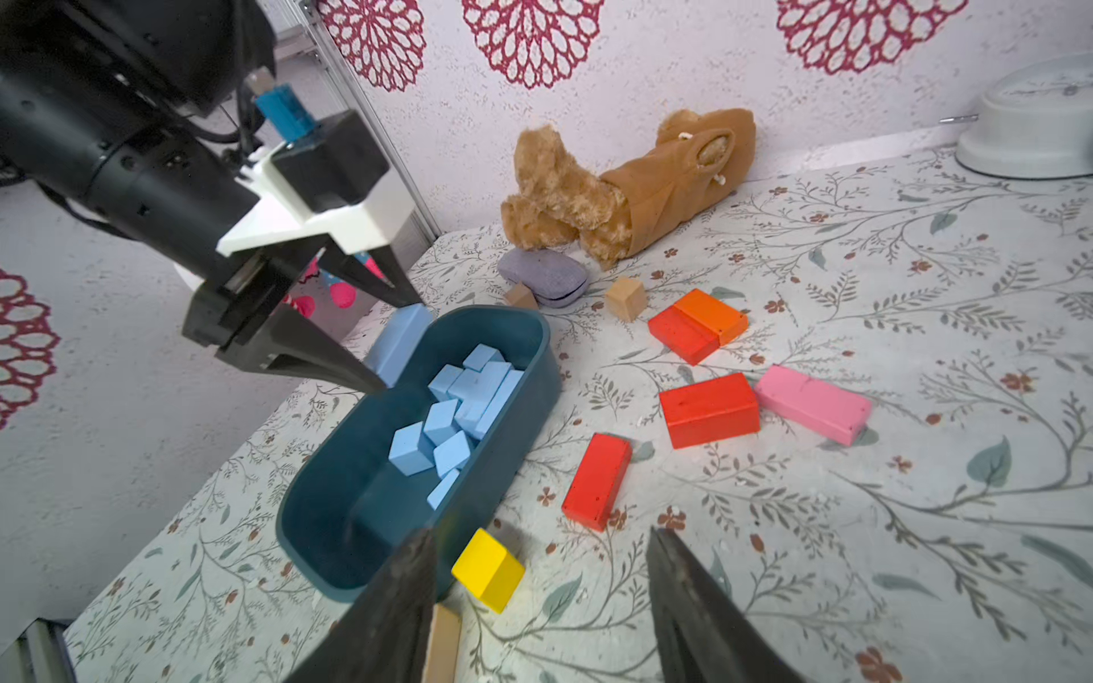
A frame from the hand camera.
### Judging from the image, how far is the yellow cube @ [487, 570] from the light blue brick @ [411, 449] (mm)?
The distance separating the yellow cube @ [487, 570] and the light blue brick @ [411, 449] is roughly 136 millimetres.

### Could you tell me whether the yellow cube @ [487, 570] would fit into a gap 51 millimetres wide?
Yes

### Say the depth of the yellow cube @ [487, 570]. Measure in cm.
The yellow cube @ [487, 570] has a depth from the camera of 24 centimetres.

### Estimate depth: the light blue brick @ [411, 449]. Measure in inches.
The light blue brick @ [411, 449] has a depth from the camera of 13 inches.

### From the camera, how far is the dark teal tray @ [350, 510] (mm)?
Along the camera's viewing axis, the dark teal tray @ [350, 510] is 345 millimetres out.

